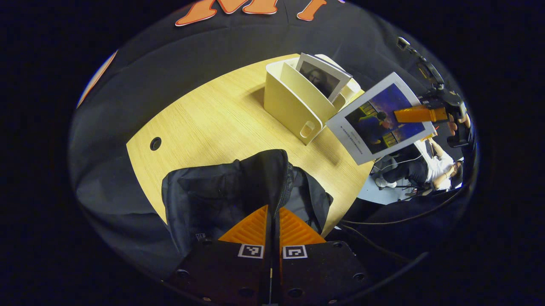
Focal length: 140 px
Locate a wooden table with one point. <213, 123>
